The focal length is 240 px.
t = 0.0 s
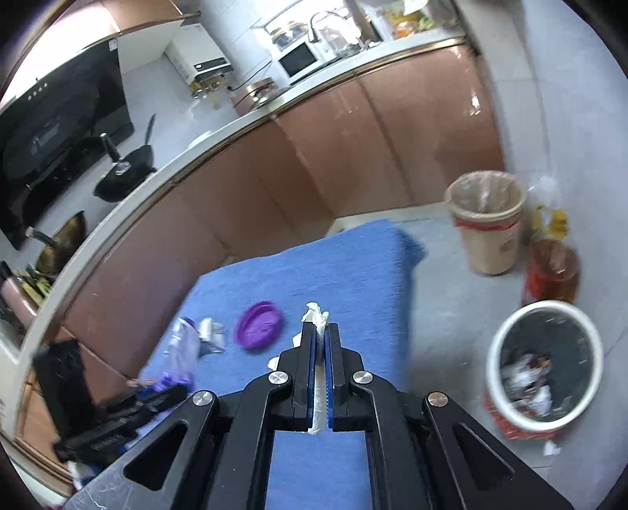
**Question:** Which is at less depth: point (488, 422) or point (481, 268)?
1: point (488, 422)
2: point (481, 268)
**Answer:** 1: point (488, 422)

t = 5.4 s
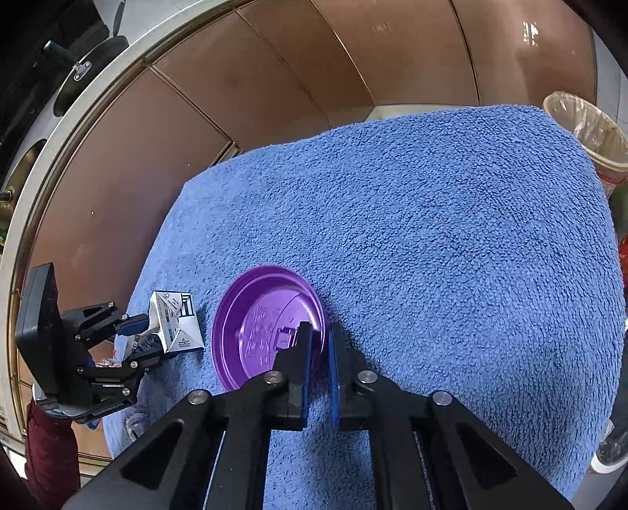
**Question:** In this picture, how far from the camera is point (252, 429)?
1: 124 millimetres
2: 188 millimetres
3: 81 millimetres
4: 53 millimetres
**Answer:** 4: 53 millimetres

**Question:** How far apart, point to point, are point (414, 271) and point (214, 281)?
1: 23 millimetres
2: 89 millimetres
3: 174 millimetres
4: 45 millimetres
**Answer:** 3: 174 millimetres

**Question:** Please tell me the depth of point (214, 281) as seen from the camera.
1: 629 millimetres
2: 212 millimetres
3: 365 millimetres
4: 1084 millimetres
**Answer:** 2: 212 millimetres

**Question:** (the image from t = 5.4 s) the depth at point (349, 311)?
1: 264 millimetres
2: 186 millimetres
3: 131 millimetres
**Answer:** 3: 131 millimetres

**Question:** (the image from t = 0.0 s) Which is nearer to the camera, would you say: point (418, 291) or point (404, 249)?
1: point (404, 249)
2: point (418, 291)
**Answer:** 1: point (404, 249)

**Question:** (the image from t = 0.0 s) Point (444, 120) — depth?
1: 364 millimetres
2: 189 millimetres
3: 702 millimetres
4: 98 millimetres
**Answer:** 3: 702 millimetres

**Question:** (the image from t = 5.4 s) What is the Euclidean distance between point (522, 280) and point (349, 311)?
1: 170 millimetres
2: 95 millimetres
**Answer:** 2: 95 millimetres

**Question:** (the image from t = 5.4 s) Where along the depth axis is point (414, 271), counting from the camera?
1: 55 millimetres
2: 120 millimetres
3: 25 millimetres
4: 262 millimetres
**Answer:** 2: 120 millimetres

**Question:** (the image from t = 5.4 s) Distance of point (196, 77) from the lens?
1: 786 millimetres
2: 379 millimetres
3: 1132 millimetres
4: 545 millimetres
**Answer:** 2: 379 millimetres

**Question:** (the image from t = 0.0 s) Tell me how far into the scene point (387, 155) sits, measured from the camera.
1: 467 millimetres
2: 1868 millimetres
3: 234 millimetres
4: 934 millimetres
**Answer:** 4: 934 millimetres

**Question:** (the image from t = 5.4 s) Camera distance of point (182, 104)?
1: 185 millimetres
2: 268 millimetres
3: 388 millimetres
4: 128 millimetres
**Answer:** 3: 388 millimetres

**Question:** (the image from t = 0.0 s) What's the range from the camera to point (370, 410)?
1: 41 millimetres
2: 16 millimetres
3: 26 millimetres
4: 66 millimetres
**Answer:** 4: 66 millimetres

